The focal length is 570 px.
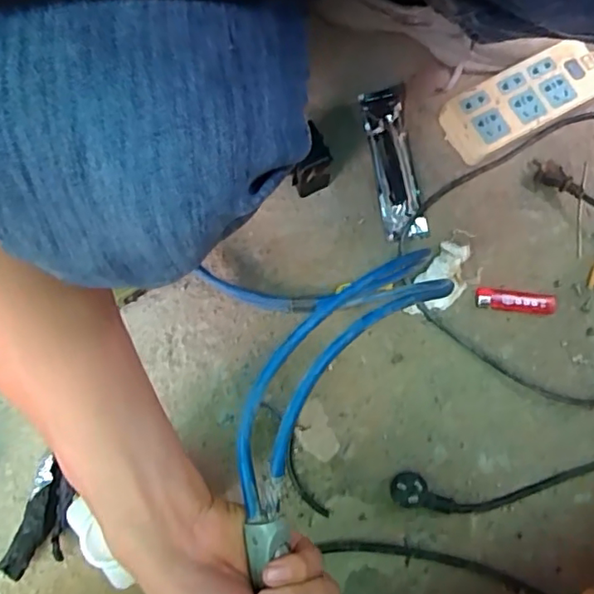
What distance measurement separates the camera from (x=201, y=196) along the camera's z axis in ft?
0.711

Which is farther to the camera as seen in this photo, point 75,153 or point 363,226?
point 363,226

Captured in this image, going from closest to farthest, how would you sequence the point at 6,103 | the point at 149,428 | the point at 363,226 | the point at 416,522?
the point at 6,103
the point at 149,428
the point at 416,522
the point at 363,226

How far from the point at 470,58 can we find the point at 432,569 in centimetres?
55.1

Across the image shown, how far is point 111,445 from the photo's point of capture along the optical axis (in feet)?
1.107

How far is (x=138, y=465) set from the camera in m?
0.341

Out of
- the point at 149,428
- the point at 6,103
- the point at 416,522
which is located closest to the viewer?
the point at 6,103

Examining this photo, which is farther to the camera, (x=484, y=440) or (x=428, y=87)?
(x=428, y=87)

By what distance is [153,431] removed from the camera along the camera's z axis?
358 millimetres

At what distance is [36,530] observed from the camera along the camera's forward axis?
528mm

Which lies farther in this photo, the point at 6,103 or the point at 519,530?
the point at 519,530

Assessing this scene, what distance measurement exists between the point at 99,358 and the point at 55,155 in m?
0.184

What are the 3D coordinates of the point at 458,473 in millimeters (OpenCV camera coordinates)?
(165, 180, 585)

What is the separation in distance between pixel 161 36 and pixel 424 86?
20.12 inches

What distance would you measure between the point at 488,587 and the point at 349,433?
199 millimetres

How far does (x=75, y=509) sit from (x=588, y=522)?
48.7 centimetres

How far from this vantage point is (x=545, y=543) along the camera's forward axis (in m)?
0.572

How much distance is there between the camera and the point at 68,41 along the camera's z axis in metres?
0.197

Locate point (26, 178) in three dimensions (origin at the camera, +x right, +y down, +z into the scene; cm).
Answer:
(-9.8, -4.3, 20.7)

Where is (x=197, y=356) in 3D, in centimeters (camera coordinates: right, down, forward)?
(-10.3, 6.2, 59.6)

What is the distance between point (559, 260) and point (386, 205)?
0.202 meters

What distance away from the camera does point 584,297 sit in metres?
0.624

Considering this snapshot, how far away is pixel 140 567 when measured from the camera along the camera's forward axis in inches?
12.90
